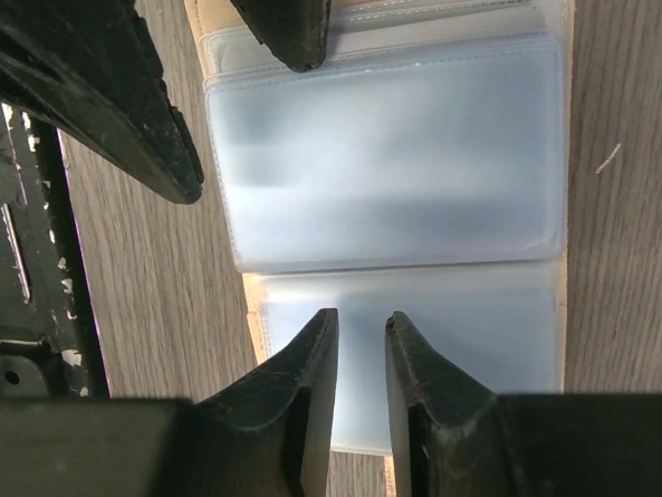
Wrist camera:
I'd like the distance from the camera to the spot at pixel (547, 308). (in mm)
Roughly 138 millimetres.
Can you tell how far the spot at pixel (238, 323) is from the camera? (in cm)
17.6 centimetres.
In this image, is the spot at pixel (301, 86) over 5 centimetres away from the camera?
yes
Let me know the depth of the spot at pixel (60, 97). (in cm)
Maybe 8.7 centimetres.
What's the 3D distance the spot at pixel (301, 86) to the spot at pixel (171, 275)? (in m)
The distance is about 0.085 metres.
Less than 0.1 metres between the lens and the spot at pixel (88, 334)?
no
